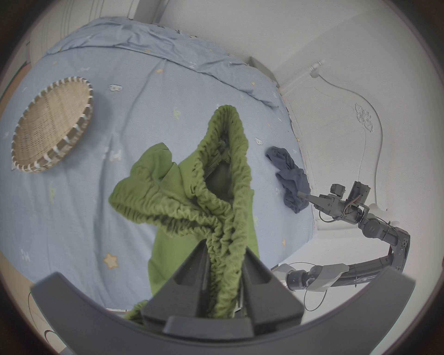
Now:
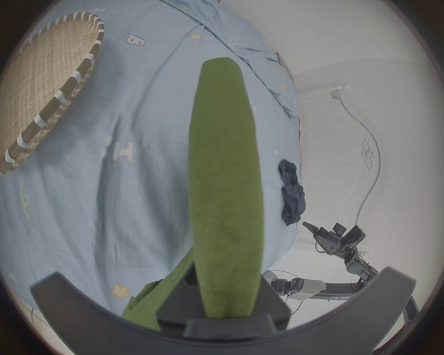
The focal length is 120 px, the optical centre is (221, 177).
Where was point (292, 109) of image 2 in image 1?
[271, 100]
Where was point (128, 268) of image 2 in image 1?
[118, 238]
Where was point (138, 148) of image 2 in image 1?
[125, 152]
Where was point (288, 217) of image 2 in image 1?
[291, 202]
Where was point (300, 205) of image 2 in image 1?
[301, 186]
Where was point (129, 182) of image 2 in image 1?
[120, 173]
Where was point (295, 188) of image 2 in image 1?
[292, 171]
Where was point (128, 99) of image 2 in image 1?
[116, 125]
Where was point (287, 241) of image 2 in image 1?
[302, 231]
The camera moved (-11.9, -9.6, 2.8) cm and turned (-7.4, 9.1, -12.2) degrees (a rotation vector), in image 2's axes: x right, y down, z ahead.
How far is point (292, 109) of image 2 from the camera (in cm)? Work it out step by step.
In image 1: (271, 100)
Lens distortion: too large to triangulate
Depth by eye ≈ 65.1 cm
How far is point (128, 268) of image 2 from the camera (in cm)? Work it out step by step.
In image 1: (118, 238)
Lens distortion: too large to triangulate
Depth by eye ≈ 13.7 cm
